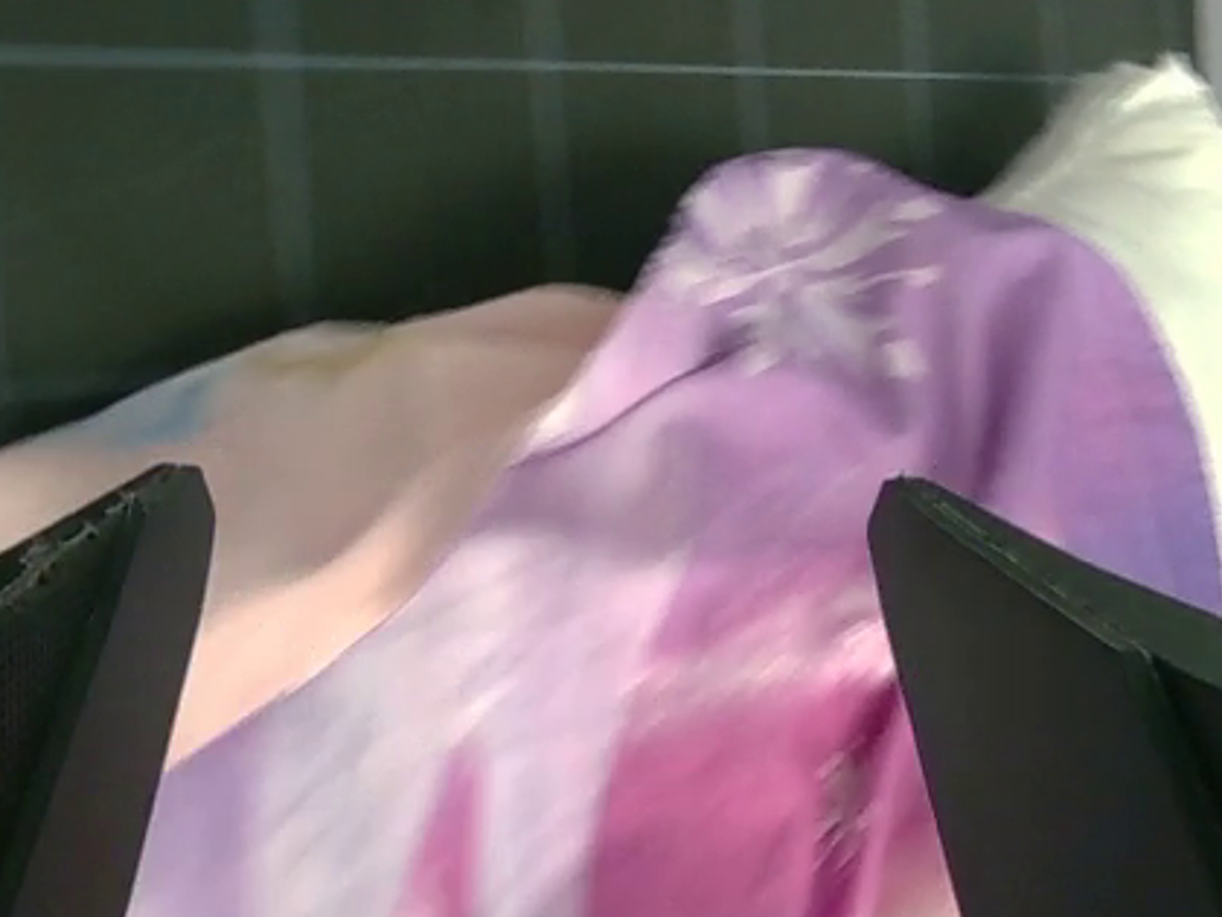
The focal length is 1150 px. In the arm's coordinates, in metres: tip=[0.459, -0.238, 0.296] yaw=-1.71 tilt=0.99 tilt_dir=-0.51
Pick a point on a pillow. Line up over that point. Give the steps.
Pillow: pixel (1136, 164)
Going straight down, the gripper lands at: (194, 434)
Error right in the image ≈ 0.368 m
Error up in the image ≈ 0.104 m
Image right, in the arm's axes = (cos(yaw), sin(yaw)) = (cos(-1.71), sin(-1.71)) = (-0.139, -0.990)
Image up, in the arm's axes = (-sin(yaw), cos(yaw)) = (0.990, -0.139)
Move = error right · image right + error up · image up = 0.368 · (-0.139, -0.990) + 0.104 · (0.990, -0.139) = (0.052, -0.379) m
Target = tip + move = (0.459, -0.238) + (0.052, -0.379) = (0.511, -0.617) m
Length of the move = √(0.052² + (-0.379)²) = 0.383 m
Lined up before moving (within 0.02 m)? 0.383 ≥ 0.02, so no
